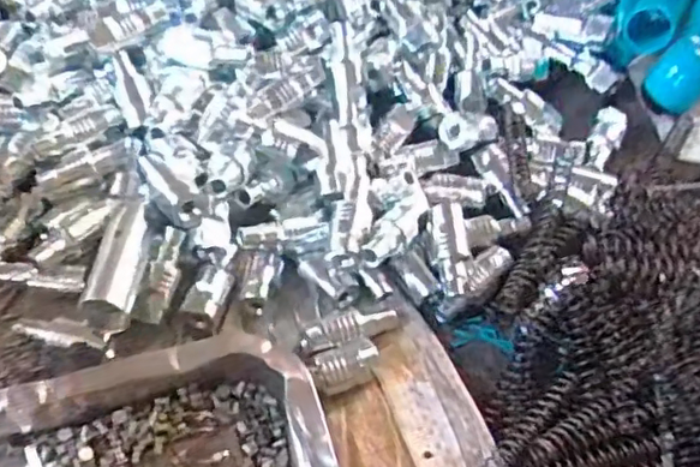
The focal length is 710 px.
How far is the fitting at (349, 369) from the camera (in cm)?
36.1
